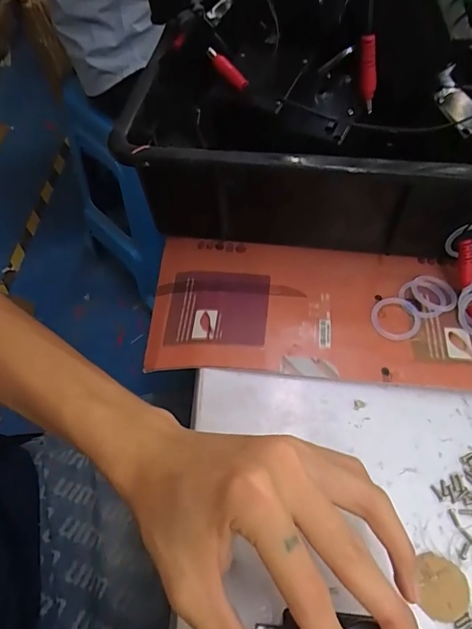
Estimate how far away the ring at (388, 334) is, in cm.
30.7
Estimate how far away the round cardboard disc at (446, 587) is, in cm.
22.1
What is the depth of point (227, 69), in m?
0.275
